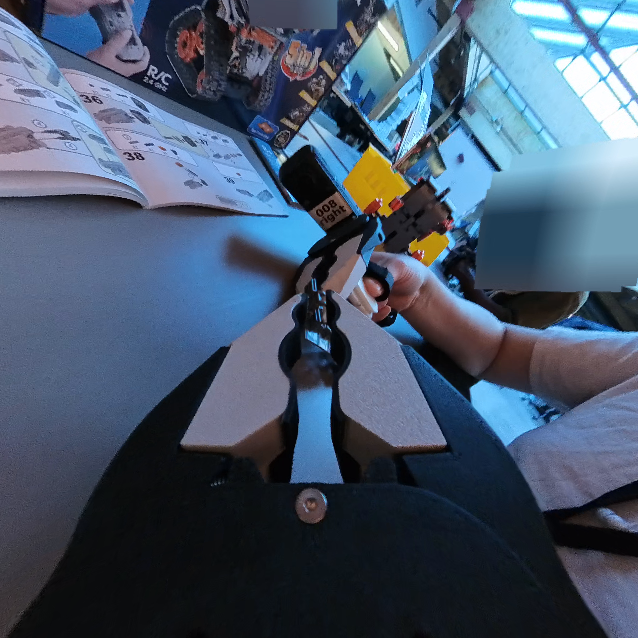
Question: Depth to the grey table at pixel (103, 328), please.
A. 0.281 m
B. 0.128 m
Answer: B

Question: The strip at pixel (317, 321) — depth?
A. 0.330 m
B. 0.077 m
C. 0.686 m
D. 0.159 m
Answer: D

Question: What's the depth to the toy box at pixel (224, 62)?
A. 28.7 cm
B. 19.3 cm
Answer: A

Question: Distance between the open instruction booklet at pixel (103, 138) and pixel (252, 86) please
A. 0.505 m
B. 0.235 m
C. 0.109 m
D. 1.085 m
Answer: B

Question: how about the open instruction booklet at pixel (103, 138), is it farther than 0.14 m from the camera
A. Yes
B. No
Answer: A

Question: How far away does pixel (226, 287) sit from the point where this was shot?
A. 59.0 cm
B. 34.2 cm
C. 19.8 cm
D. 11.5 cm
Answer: C

